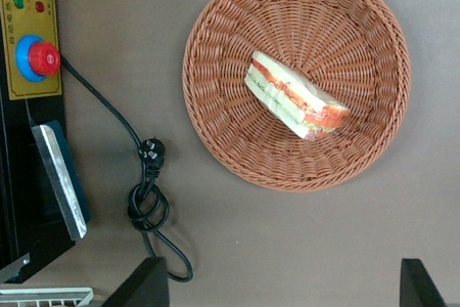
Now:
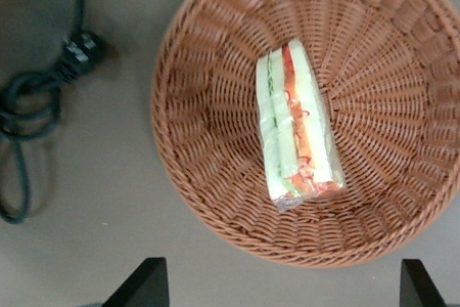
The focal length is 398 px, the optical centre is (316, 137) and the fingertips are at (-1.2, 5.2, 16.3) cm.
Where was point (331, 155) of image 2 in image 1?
[319, 95]
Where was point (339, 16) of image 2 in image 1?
[288, 12]
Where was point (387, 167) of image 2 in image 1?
[362, 100]
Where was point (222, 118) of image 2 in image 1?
[252, 128]
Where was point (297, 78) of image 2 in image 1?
[270, 70]
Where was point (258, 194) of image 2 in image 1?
[306, 155]
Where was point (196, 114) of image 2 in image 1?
[236, 137]
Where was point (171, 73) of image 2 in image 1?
[205, 124]
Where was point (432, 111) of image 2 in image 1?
[374, 50]
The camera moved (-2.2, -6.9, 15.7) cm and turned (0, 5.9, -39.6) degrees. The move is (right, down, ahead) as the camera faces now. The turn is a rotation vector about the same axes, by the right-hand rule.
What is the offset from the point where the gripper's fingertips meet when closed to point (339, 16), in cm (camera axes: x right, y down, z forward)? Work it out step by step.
Match in image 1: (288, 12)
Lens distortion: too large to triangulate
Depth by eye ~ 37.3 cm
Right of the camera = (x - centre x) * depth / focal length = (339 - 316) * 37.3 / 398 = 2.2 cm
Down from the camera = (y - centre y) * depth / focal length = (16 - 137) * 37.3 / 398 = -11.3 cm
Offset = (right, down, depth) - fingertips = (2.2, -11.3, 37.3) - (-1.2, 5.2, 16.3) = (3.4, -16.5, 21.0) cm
Between the fingers? no
